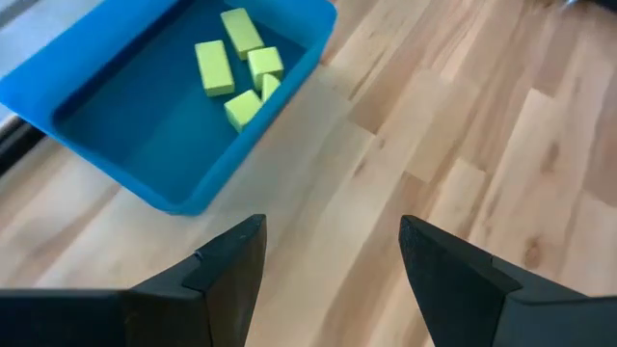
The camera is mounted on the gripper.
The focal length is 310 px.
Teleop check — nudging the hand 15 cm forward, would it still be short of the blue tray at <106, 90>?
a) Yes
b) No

a

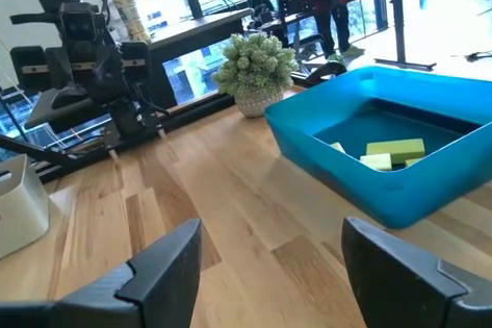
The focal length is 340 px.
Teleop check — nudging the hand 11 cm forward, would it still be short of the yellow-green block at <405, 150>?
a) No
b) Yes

b

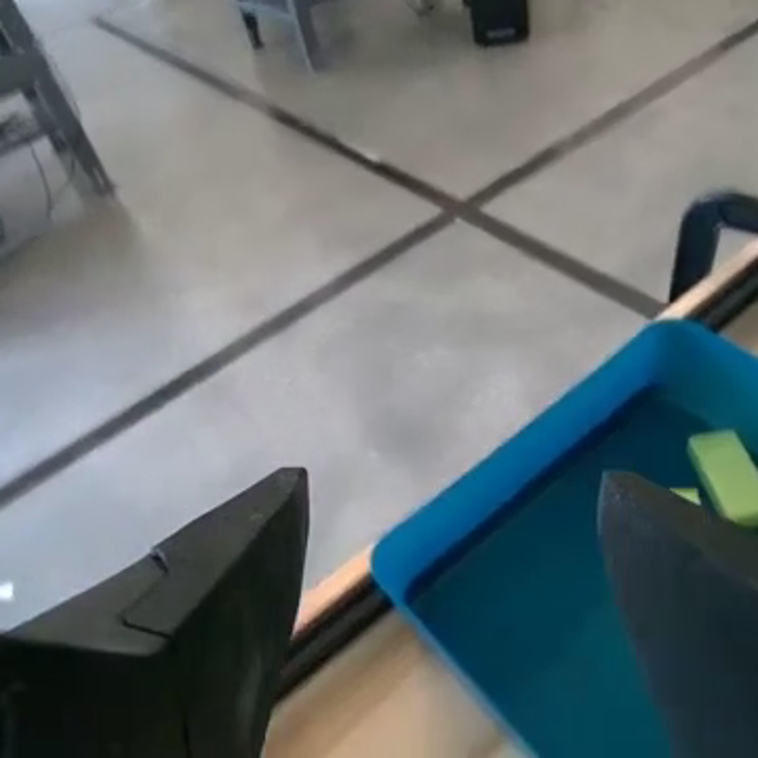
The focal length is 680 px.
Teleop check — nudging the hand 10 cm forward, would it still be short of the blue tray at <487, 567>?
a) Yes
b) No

a

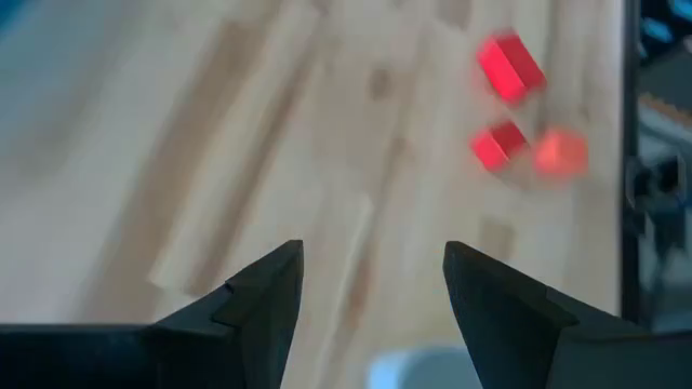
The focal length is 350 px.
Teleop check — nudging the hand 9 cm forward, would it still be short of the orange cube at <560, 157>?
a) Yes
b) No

a

